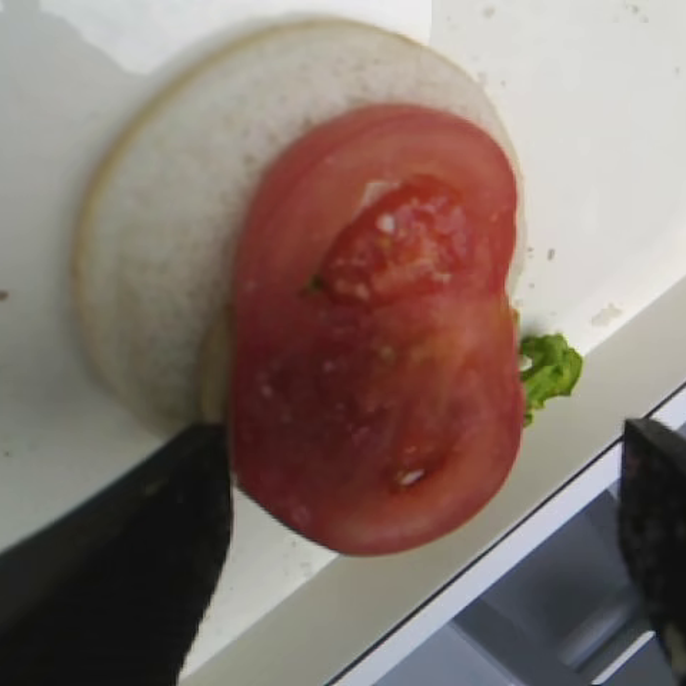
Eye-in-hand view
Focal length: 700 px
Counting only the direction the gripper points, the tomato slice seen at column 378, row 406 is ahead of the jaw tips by 0.8 in.
